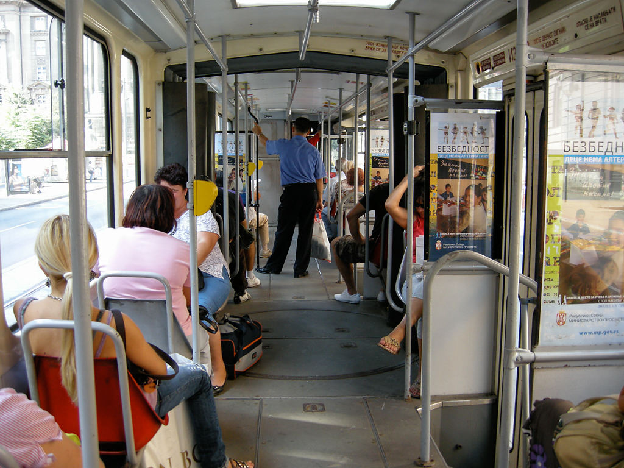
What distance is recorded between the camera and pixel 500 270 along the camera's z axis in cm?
247

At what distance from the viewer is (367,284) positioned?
20.1 feet

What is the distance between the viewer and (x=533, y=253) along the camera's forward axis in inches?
122

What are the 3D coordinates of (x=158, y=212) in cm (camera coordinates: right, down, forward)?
(-88, -12, 320)

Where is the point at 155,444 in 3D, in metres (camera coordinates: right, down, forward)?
(-0.61, 0.82, 2.17)

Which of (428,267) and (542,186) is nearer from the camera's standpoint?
(542,186)

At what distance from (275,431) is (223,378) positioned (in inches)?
27.6

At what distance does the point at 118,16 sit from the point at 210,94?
5.31 ft

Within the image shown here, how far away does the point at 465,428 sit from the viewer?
3.43 metres

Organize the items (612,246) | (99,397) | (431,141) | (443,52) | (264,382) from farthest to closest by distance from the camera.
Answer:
(443,52)
(264,382)
(431,141)
(612,246)
(99,397)

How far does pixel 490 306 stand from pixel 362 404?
1.02 metres

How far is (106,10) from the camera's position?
11.9 ft

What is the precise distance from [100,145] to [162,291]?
1.42m

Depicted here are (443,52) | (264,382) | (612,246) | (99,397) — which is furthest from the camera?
(443,52)

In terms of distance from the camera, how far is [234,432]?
3.19 meters

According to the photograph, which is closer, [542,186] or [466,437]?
[542,186]

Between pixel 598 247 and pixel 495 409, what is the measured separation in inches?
59.2

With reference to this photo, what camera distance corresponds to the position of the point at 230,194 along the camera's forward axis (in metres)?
5.45

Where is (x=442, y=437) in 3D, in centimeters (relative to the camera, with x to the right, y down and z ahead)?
(82, 127, 347)

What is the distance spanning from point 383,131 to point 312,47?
3.77 meters

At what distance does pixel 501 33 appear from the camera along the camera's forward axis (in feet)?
13.1

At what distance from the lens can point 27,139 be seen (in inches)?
105

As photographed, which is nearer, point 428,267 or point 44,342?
point 44,342
